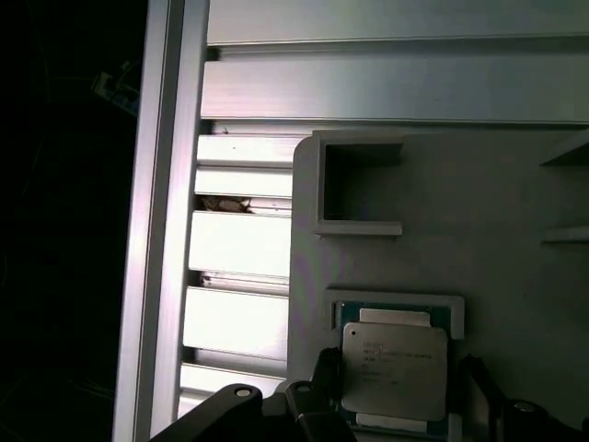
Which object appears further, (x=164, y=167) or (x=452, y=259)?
(x=164, y=167)

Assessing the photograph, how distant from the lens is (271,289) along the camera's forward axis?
0.179 meters

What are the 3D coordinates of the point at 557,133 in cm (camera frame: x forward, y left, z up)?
(15.0, -11.0, 3.9)

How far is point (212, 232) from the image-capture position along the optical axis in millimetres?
187

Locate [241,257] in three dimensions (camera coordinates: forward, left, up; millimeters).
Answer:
(183, 26, -15)

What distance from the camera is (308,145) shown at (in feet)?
0.559

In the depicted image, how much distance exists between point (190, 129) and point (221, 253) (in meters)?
0.067

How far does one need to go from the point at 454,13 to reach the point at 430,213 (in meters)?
0.094

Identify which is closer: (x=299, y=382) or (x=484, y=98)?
(x=299, y=382)

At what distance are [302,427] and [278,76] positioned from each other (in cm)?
15.8

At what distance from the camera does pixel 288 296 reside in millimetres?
169

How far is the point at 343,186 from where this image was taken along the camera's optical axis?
167mm

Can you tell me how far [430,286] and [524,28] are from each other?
4.80 inches

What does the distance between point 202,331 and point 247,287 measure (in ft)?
0.109

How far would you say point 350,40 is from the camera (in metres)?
0.176

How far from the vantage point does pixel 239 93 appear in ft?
0.615

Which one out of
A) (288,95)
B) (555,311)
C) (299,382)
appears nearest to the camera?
(299,382)

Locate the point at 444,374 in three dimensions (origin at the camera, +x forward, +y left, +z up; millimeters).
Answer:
(138, -58, -56)

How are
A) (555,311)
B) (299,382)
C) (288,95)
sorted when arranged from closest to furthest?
1. (299,382)
2. (555,311)
3. (288,95)

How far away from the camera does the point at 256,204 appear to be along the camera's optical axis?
0.184m

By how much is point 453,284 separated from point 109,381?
1.150m

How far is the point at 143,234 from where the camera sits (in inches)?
7.46

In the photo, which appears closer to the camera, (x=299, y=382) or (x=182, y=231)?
(x=299, y=382)
